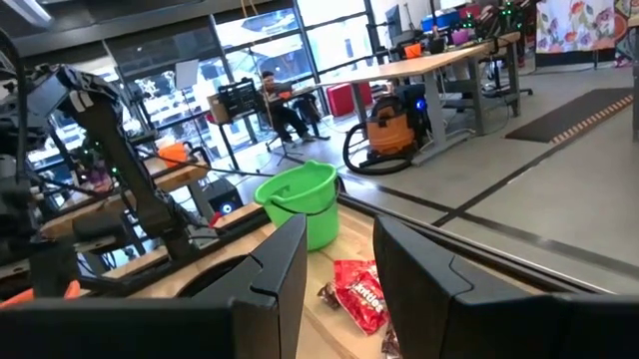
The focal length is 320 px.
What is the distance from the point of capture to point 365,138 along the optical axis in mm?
4417

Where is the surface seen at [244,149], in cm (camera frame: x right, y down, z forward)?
(-109.0, -42.1, 480.9)

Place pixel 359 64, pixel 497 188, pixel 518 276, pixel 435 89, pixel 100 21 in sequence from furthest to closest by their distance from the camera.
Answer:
pixel 359 64 → pixel 100 21 → pixel 435 89 → pixel 497 188 → pixel 518 276

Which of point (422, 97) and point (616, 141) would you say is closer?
point (616, 141)

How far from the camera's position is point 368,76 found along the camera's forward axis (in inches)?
128.71

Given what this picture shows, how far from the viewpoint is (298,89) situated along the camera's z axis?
5.004 meters

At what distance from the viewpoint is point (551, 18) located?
416.6 centimetres

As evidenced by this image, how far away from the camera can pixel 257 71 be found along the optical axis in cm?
485.6

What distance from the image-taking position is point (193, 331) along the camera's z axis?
3.6cm

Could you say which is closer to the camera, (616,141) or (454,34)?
(616,141)

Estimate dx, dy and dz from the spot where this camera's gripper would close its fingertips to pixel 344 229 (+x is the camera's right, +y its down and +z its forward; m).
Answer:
(0.044, 0.087, 0.549)

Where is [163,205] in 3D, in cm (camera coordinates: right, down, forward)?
(-31.5, 5.8, 65.9)

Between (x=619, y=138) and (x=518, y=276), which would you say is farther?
(x=619, y=138)

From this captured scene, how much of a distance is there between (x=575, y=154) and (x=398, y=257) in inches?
120.05

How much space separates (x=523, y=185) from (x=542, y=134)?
101.8 centimetres

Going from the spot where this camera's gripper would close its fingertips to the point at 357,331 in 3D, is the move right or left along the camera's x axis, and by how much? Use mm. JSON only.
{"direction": "right", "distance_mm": 41}

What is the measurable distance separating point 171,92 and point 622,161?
15.663 ft

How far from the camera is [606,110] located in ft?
9.823

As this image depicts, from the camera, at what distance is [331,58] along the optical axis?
511.9 cm

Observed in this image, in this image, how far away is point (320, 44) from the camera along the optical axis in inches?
197.67

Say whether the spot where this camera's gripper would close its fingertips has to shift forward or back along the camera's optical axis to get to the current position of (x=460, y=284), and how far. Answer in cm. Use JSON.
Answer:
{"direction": "back", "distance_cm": 4.8}

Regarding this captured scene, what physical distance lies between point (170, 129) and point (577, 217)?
4.505 metres

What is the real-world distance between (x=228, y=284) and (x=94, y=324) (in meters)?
0.028

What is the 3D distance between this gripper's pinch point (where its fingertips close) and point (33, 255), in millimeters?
313

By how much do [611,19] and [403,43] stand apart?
89.82 inches

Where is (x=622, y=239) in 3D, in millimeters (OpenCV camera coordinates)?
(1462, 300, 1545)

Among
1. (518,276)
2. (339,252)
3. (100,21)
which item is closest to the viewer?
(518,276)
